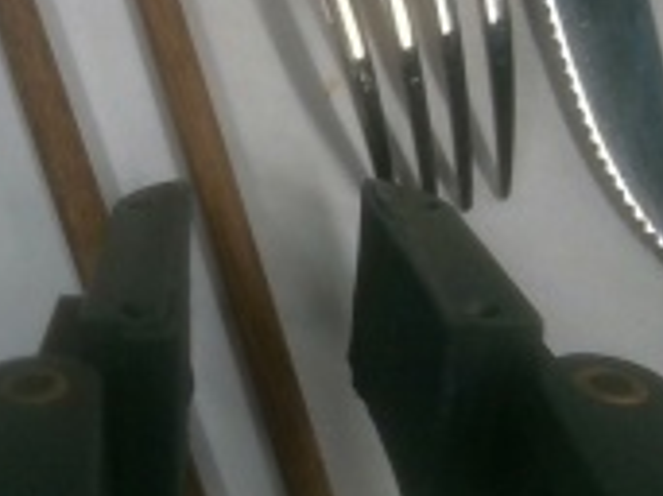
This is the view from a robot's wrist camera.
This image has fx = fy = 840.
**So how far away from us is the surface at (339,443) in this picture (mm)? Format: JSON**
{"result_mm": 122}

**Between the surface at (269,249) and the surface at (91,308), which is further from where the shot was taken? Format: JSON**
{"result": "surface at (269,249)"}

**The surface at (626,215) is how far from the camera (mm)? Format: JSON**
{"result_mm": 127}

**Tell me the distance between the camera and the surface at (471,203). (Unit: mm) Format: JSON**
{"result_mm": 123}

